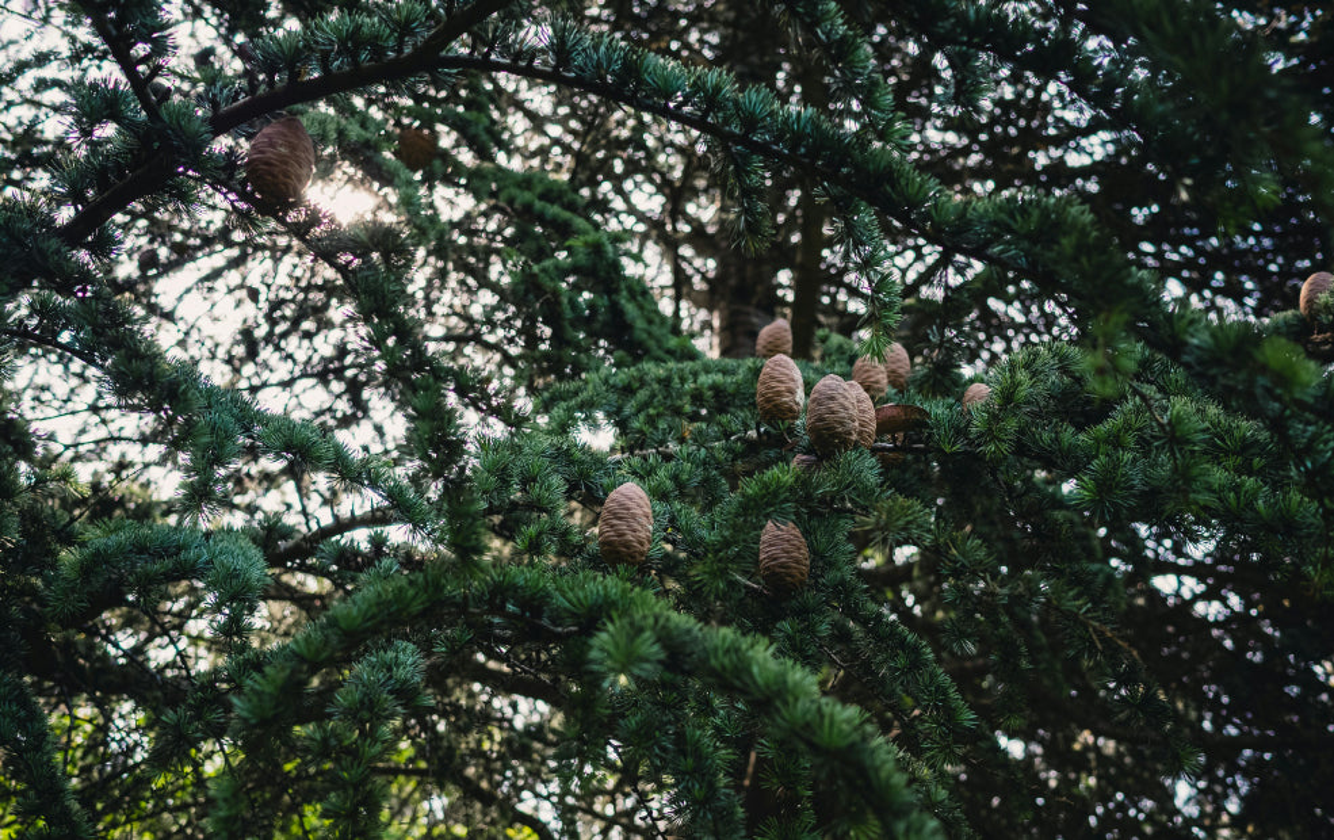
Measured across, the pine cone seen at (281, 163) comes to 66 mm.
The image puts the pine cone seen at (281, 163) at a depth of 784 mm.
